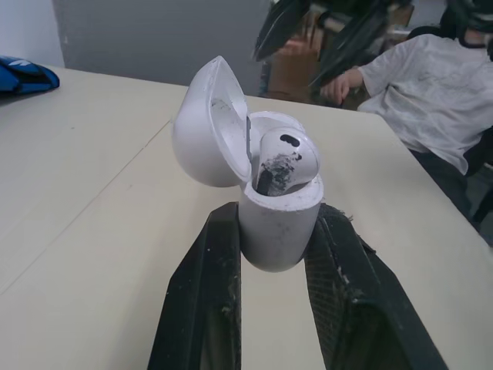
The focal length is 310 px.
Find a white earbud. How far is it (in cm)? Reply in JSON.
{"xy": [290, 162], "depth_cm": 6.8}
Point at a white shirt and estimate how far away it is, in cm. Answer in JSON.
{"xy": [430, 84], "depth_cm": 93.8}
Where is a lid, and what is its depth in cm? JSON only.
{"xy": [211, 129], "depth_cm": 6.1}
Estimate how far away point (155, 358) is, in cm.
5.2
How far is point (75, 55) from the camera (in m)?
0.74
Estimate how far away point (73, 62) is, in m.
0.74
